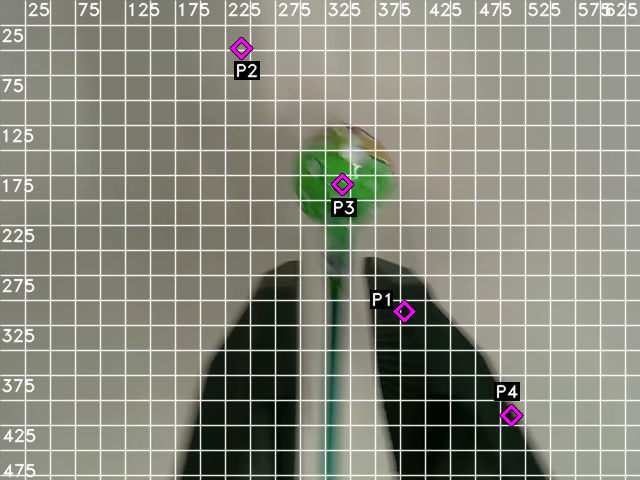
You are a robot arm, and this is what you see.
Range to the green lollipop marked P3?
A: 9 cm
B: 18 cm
A
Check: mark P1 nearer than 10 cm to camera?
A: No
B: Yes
B
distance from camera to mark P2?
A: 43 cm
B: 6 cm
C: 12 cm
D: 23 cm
C
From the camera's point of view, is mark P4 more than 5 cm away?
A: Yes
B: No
A
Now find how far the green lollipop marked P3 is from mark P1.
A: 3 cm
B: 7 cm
A
